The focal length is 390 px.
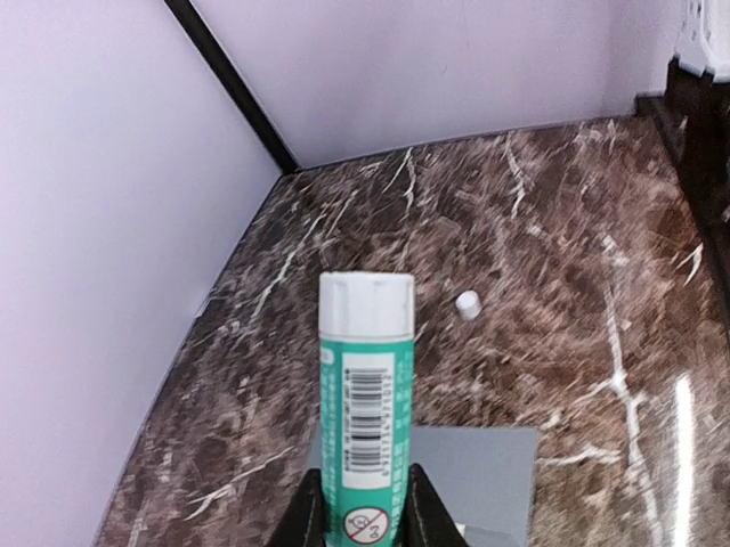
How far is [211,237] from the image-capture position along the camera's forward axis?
69.0 centimetres

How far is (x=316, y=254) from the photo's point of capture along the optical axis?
577 millimetres

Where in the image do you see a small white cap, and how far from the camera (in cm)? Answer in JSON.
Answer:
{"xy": [468, 302], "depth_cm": 38.4}

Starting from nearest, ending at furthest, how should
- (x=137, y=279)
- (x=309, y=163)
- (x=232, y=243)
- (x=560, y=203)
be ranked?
1. (x=560, y=203)
2. (x=137, y=279)
3. (x=232, y=243)
4. (x=309, y=163)

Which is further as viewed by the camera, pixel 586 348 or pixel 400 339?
pixel 586 348

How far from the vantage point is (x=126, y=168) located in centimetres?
53.9

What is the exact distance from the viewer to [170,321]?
1.977 ft

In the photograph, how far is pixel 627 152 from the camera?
0.427 m

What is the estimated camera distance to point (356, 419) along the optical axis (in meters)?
0.069

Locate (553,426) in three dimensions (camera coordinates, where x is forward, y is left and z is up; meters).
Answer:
(0.285, -0.167, -0.128)

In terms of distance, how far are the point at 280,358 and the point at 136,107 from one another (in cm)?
48.0

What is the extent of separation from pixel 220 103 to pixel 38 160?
39.5 cm

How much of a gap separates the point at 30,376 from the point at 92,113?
40.1 cm

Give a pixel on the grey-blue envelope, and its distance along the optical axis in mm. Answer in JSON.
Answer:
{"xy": [485, 466], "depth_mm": 289}

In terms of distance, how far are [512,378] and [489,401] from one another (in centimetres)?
3.0

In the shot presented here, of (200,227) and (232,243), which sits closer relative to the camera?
(200,227)

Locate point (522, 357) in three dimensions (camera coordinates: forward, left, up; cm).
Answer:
(33.8, -15.6, -7.7)

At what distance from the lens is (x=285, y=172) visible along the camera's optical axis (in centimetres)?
86.8

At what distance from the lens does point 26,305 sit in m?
0.396
